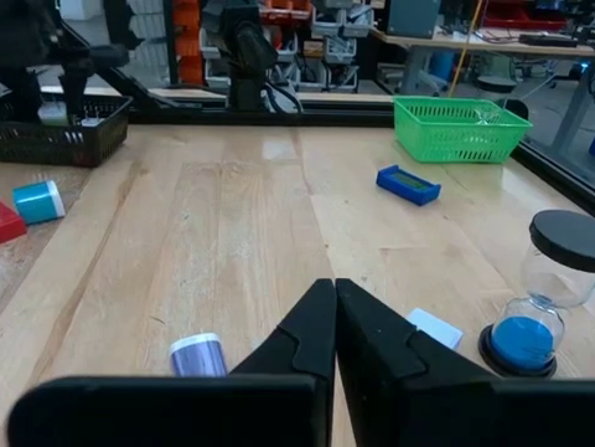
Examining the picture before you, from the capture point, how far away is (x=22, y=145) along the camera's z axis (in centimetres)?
43.2

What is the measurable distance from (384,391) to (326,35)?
2.15 m

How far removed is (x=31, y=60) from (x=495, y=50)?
85.81 inches

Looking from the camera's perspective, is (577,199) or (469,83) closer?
(577,199)

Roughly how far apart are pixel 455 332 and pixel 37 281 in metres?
0.30

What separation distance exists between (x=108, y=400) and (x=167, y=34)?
264.8 cm

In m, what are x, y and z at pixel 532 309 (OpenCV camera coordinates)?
(0.142, 0.052, 0.243)

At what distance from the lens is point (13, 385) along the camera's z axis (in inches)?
8.86

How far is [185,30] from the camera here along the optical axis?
7.678ft

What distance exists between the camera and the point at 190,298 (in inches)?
11.52

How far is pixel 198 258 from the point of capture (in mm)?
330

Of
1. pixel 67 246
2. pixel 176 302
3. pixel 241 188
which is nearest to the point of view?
pixel 176 302

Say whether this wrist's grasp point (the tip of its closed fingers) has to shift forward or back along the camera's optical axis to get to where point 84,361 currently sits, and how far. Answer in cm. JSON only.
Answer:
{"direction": "forward", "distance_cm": 13.2}

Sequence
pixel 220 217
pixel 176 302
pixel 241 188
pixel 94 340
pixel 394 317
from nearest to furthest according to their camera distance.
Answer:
pixel 394 317 → pixel 94 340 → pixel 176 302 → pixel 220 217 → pixel 241 188

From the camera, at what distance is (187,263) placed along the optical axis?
0.33 meters

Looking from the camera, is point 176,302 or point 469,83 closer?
point 176,302

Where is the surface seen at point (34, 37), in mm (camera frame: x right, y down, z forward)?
(-256, -180, 386)

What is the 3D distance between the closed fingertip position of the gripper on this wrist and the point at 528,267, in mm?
174

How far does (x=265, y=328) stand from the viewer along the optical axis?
0.27 m

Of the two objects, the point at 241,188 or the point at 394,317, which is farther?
the point at 241,188

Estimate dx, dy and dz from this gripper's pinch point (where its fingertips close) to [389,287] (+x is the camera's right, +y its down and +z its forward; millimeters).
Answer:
(63, 31, 207)

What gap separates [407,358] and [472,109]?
0.57m

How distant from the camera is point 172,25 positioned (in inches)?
90.90

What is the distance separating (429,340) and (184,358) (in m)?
0.18

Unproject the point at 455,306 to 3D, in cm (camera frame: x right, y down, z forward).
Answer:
(11.9, 6.2, 30.3)

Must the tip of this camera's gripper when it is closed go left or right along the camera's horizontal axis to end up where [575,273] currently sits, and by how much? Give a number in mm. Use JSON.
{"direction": "right", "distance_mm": 135}

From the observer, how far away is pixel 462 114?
1.858 feet
